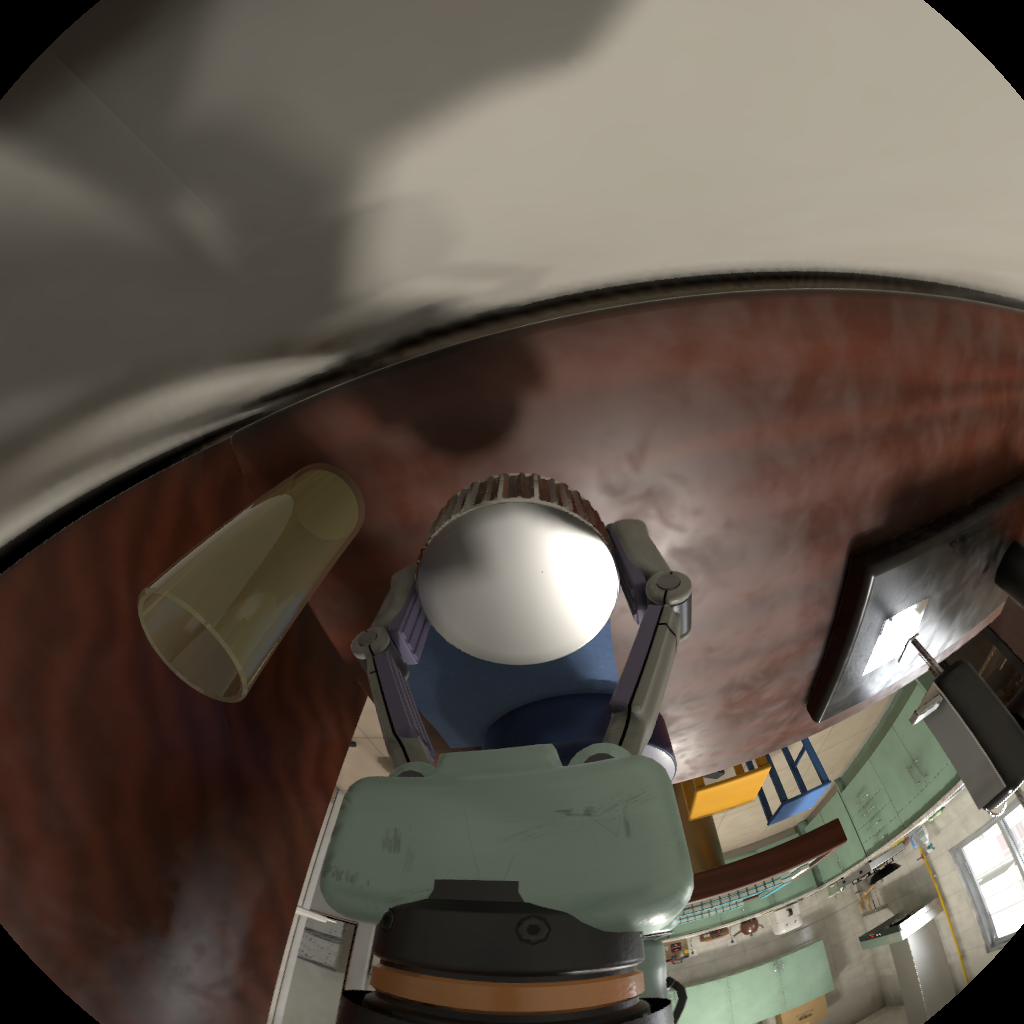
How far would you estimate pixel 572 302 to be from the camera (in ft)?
0.817

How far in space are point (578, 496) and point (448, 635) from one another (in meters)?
0.063

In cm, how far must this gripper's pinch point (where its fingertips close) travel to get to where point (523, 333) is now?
12.1

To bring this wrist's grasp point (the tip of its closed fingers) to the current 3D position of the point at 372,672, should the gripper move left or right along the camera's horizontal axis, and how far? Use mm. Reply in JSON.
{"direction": "left", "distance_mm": 38}

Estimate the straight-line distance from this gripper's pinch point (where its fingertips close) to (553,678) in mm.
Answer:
178

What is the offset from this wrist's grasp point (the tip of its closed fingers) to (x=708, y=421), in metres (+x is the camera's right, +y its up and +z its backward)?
(0.104, 0.071, -0.065)

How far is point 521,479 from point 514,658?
0.202 feet

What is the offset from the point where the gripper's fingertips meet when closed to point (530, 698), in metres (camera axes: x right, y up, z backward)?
(0.012, -0.122, -0.156)

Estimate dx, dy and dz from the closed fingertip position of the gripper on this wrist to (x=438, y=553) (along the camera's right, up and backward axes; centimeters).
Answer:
(-2.3, 1.0, 1.4)

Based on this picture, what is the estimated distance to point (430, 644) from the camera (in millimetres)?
261

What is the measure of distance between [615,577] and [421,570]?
0.192 ft

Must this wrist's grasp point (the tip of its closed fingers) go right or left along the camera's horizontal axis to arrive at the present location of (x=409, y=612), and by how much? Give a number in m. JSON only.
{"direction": "left", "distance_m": 0.033}

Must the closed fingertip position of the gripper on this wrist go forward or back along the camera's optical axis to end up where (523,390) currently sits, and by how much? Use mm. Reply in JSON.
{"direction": "forward", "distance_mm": 63}

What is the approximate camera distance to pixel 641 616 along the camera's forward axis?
0.335 feet

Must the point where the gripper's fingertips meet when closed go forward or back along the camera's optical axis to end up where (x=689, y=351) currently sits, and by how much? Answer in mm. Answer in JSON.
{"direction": "forward", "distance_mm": 50}

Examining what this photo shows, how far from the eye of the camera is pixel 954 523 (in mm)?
186

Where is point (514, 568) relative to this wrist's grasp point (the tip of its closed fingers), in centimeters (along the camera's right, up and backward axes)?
(-0.1, 0.6, 1.2)

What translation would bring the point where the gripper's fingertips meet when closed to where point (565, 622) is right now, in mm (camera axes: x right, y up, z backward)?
(15, -13, 4)

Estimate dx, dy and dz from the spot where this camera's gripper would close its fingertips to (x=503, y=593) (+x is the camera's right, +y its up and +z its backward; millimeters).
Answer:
(-5, -3, 9)

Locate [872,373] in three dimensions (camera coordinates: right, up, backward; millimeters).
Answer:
(234, 90, -170)
